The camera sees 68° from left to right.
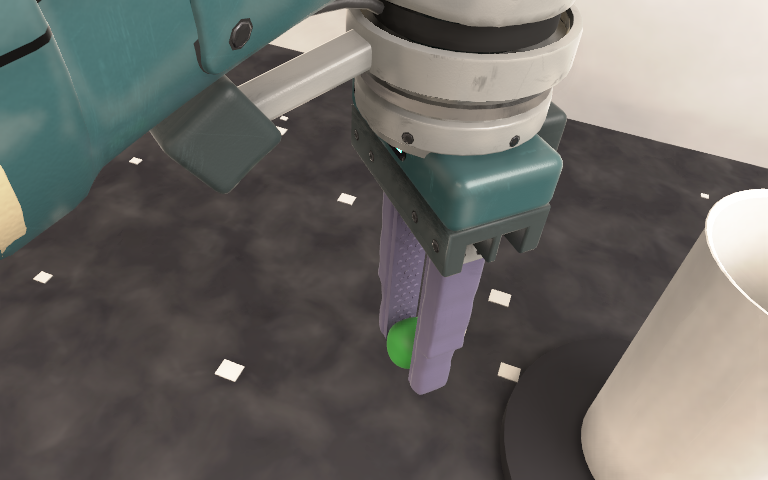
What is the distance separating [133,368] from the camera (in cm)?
39.8

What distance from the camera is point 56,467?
346 mm

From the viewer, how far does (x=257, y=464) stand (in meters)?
0.356

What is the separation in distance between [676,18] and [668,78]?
0.087m

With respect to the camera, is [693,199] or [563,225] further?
[693,199]

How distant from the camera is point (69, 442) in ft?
1.174

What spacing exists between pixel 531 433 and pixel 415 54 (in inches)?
11.62

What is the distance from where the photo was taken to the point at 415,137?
0.543ft

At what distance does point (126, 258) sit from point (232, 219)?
0.309ft

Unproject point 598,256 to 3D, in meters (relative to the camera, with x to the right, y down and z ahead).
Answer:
(0.194, 0.015, 0.511)

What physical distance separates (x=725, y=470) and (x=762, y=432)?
1.49 inches

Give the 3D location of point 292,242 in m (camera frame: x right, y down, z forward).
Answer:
(-0.081, 0.002, 0.497)

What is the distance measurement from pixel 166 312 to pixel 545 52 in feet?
1.216

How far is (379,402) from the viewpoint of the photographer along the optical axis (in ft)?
1.289

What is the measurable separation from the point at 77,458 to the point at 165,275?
153mm

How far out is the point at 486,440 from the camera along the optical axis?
14.90 inches

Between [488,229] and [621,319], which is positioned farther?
[621,319]

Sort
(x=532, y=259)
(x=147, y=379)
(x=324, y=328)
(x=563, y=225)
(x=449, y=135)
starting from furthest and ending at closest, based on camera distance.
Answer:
(x=563, y=225)
(x=532, y=259)
(x=324, y=328)
(x=147, y=379)
(x=449, y=135)

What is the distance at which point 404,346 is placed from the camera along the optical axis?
0.275 m

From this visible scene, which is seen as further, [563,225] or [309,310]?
[563,225]

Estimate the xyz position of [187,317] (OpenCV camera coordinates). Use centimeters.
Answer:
(-15.1, 5.9, 43.2)

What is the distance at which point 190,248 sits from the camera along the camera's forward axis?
483mm

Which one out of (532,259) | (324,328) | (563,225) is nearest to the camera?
(324,328)
